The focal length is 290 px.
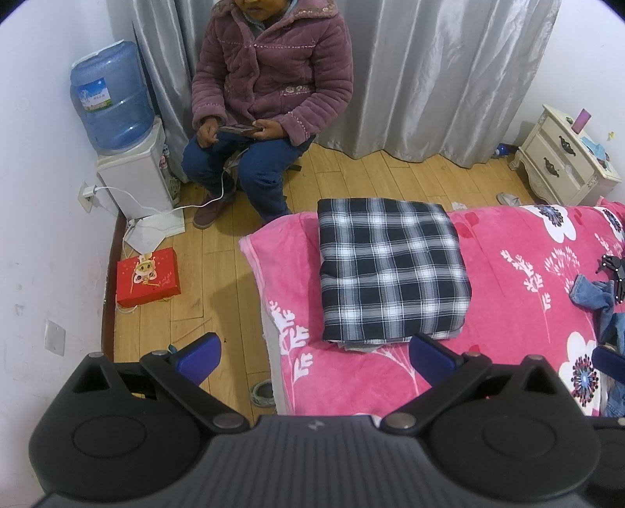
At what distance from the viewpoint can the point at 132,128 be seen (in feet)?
2.561

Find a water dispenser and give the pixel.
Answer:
[117, 129]

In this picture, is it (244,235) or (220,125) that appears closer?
(220,125)

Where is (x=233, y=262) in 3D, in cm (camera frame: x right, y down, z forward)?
(-29.5, -2.9, 105.4)

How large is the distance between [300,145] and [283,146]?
7.7 cm

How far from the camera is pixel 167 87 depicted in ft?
2.756

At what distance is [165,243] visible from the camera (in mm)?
1065

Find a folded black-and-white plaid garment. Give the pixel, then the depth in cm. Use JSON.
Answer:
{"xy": [390, 269], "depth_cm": 45.5}

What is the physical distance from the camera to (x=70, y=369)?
580mm

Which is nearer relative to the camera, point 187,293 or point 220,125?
point 220,125

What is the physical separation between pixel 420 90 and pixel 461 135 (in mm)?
421

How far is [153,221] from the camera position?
3.549 feet

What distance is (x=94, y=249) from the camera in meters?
0.826

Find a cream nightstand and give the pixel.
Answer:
[562, 156]

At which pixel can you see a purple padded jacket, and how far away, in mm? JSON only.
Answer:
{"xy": [269, 78], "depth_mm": 702}

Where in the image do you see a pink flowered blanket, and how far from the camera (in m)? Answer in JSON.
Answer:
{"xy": [515, 296], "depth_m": 0.538}

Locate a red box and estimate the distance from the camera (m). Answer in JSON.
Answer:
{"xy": [149, 277], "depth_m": 0.929}

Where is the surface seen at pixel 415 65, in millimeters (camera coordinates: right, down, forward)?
(437, -870, 973)

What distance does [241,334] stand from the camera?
0.934 m

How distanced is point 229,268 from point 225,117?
531mm

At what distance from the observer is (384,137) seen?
1.346 metres

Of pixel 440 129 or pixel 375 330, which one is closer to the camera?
pixel 375 330

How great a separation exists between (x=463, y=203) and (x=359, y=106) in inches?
27.75
